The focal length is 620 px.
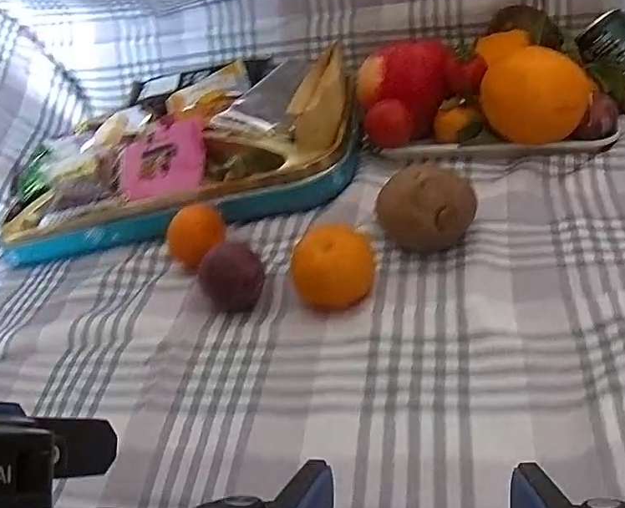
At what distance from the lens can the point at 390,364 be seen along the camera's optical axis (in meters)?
0.283

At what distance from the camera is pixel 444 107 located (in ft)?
1.394

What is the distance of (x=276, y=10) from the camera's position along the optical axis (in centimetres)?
55.4

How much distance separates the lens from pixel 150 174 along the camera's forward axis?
0.446 m

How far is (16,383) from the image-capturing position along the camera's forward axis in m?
0.345

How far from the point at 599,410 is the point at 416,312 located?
10.8cm

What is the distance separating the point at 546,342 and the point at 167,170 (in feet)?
0.968

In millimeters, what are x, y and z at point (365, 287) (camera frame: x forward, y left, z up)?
(317, -27, -17)

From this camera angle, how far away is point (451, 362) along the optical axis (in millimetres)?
274

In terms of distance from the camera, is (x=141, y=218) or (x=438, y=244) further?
(x=141, y=218)

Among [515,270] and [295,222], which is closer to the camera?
[515,270]

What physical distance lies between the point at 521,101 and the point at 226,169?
0.659 feet

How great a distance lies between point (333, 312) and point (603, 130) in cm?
23.0

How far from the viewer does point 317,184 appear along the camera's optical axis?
1.322ft

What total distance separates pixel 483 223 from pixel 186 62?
37.0 cm

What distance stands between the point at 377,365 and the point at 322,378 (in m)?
0.026

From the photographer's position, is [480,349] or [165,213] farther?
[165,213]

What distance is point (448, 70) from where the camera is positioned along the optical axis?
0.417m

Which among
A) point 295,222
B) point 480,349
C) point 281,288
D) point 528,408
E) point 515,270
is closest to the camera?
point 528,408

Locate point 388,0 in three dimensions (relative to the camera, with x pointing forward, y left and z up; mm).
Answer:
(521, -59, 226)

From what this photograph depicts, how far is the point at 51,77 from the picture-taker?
0.591 m

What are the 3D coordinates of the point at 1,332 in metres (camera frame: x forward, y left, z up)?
(0.394, 0.218, -0.047)

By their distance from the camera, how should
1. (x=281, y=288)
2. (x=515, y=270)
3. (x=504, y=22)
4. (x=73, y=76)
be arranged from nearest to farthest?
(x=515, y=270), (x=281, y=288), (x=504, y=22), (x=73, y=76)
